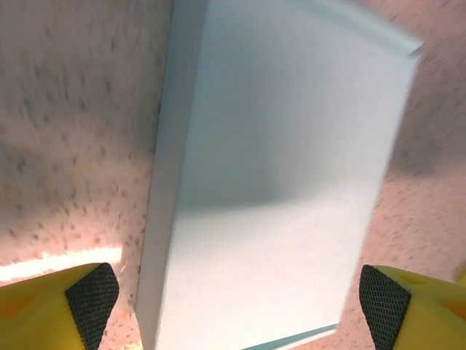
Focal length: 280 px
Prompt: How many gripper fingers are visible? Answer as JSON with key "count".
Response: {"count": 2}

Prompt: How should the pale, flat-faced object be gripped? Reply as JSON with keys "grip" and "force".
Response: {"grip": "pinch across two opposite sides", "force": "gentle"}

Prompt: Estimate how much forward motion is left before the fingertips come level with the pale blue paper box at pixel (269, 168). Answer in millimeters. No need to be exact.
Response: 29

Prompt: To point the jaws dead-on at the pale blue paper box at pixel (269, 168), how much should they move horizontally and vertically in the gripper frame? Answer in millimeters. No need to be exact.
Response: right: 12 and up: 26

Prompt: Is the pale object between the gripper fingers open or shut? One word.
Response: Shut

